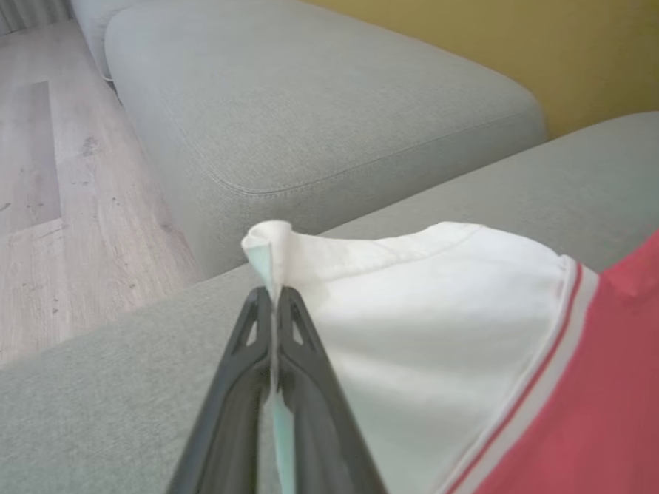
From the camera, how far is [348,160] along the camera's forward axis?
456 millimetres

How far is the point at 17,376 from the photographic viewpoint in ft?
0.68

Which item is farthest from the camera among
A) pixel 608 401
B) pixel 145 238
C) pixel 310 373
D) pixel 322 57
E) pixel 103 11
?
pixel 103 11

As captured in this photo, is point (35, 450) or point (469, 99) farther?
point (469, 99)

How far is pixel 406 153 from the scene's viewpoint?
1.602ft

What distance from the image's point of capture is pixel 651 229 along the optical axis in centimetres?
30.9

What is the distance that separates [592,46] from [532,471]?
650 millimetres

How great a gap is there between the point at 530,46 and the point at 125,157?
3.486 feet

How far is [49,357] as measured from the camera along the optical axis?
0.722 feet

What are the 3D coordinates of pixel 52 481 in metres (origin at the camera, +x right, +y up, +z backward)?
(-0.139, -0.120, -0.153)

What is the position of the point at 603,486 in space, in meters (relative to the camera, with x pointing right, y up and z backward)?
(0.123, -0.108, -0.169)

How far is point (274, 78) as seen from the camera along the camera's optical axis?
565mm

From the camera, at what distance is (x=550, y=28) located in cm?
62.3

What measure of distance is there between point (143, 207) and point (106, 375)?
806mm

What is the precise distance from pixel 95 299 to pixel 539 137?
2.818 ft

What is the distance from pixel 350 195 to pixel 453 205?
0.445ft

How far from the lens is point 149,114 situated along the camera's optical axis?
2.077 ft

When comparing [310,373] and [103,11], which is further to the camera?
[103,11]

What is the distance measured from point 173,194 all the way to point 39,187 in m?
0.71

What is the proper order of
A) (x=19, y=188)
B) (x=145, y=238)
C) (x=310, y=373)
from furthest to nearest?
(x=19, y=188) → (x=145, y=238) → (x=310, y=373)

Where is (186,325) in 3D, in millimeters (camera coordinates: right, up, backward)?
(-99, -54, -237)

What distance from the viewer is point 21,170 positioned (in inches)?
39.73

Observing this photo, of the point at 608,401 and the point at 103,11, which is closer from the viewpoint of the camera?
the point at 608,401
